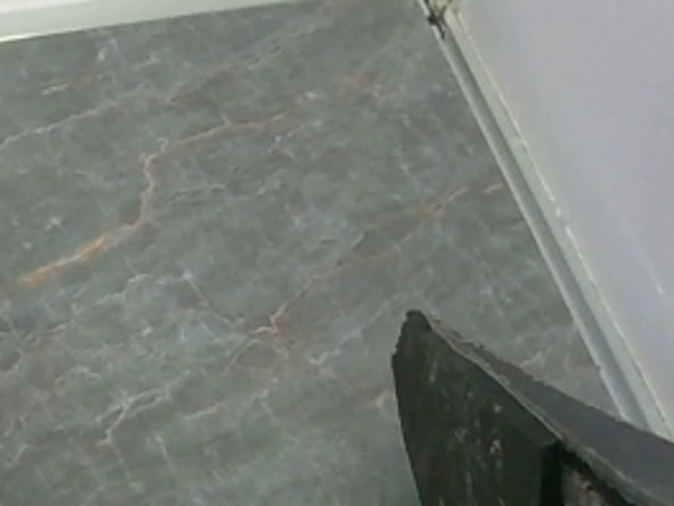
Let me know the depth of the point at (374, 341).
541 mm
the depth at the point at (665, 129)?
565 mm
camera to the point at (264, 90) distance pls
608 mm
From the camera's point of view, which is nearer: the point at (62, 374) or the point at (432, 136)?
The point at (62, 374)
